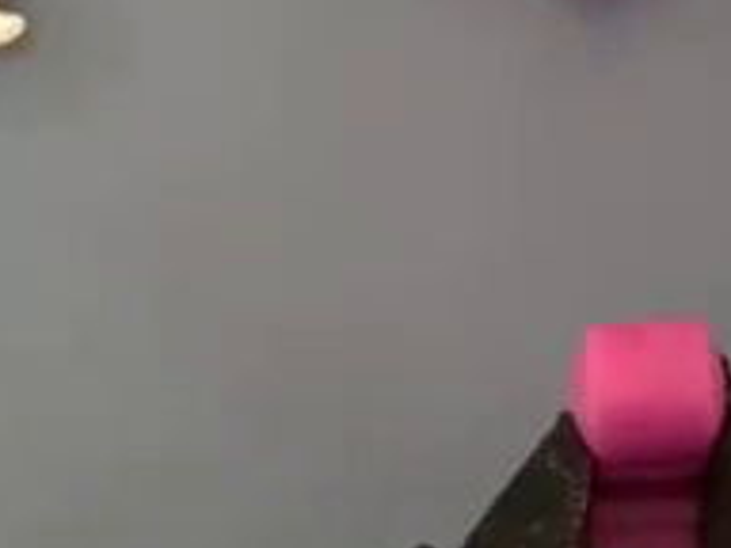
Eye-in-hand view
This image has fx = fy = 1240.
So how far away from us is the spot at pixel 276,409 in this picture? Reply in plain English.

Estimated at 13.2 cm.

how far is the spot at pixel 515,291 from the spot at pixel 142,313 in real life
Reply in plain English.

~4.1 cm

Depth reading at the spot at pixel 230,138? Reply in plain English.

I'd estimate 14.3 cm.

Find the distance between the spot at pixel 20,401 and the spot at pixel 249,405. Reply in plain English.

approx 2.6 cm

Could you estimate how far the spot at pixel 249,405 is from the camera? Reply in plain English.

The depth is 13.2 cm.

In this picture, how far from the camera is the spot at pixel 20,401? Reply in plain English.

Somewhere near 13.8 cm.

What's the distance from my viewpoint to the spot at pixel 515,291? Reply in plain English.

Approximately 13.0 cm.

I want to know how far the spot at pixel 211,508 is from the camera. Reply in plain English.

It's 13.0 cm away.

